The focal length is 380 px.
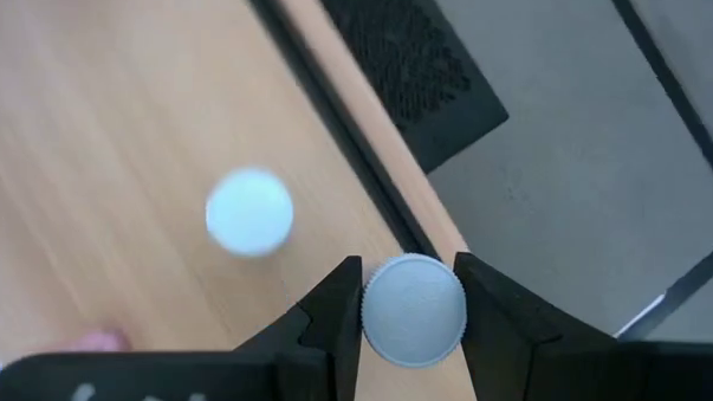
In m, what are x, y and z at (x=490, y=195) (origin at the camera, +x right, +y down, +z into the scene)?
(0.400, -0.014, 1.134)

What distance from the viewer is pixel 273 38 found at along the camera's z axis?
19.2cm

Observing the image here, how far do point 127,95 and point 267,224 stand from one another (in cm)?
10.8

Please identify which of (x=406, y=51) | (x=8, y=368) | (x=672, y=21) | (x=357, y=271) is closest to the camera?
(x=8, y=368)

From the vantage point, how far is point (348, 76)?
22.9 cm

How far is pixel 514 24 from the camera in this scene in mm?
1218

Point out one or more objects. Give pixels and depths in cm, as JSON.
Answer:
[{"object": "white-capped medicine bottle", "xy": [414, 310], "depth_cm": 9.0}]

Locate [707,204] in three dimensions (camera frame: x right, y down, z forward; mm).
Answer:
(1247, 12, 1309)

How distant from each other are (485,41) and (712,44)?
0.955 metres

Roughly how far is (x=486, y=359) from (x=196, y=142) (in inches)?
5.99

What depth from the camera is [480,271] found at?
0.297ft

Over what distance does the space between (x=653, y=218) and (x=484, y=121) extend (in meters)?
1.097

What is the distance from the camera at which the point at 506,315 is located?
0.069m

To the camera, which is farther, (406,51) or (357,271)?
(406,51)

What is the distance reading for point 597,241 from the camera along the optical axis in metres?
1.199

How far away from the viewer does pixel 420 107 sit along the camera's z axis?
533 millimetres

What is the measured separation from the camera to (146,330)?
0.539ft

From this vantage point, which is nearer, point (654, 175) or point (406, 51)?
point (406, 51)
